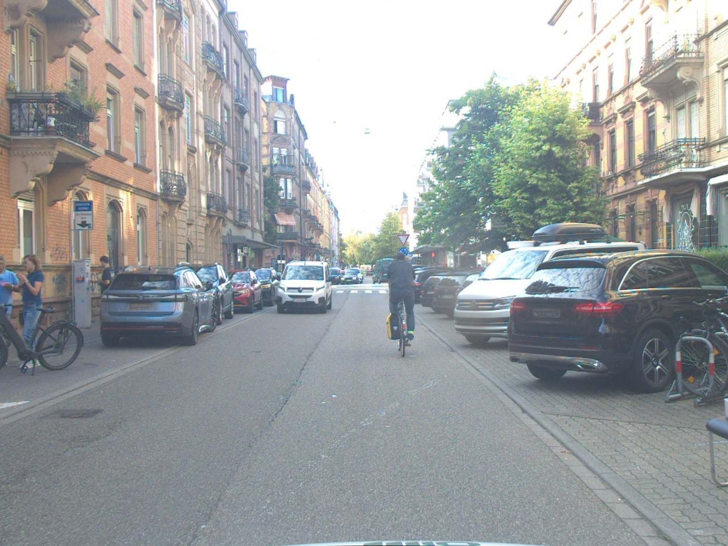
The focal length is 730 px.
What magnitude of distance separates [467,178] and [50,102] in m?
26.4

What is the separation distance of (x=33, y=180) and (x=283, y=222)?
6269 centimetres

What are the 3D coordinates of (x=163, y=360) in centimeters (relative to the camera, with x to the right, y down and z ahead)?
(-379, 157, 1399)

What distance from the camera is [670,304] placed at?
839 centimetres

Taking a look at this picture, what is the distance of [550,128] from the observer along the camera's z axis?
30.8 metres

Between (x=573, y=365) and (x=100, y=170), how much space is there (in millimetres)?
17495

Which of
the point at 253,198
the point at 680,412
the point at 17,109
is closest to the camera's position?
the point at 680,412

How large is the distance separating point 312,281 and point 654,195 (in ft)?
48.4

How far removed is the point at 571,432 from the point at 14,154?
45.7 feet

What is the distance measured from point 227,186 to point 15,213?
2553 cm

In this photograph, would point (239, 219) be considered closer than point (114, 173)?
No

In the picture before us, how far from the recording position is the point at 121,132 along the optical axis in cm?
2443

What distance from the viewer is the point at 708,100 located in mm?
25124

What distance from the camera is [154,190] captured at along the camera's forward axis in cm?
2809

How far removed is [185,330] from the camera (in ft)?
46.8

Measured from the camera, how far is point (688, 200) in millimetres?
27885

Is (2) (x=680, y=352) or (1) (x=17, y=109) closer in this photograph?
(2) (x=680, y=352)

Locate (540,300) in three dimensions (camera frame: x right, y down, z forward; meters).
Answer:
(2.20, 0.33, 9.10)

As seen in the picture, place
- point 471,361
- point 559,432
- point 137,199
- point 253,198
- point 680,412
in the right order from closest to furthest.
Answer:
point 559,432 < point 680,412 < point 471,361 < point 137,199 < point 253,198

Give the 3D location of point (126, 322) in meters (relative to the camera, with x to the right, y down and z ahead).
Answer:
(-4.48, 0.89, 14.01)

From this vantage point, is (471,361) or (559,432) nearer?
(559,432)

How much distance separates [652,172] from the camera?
27.7 metres

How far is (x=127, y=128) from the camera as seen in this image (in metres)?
25.0
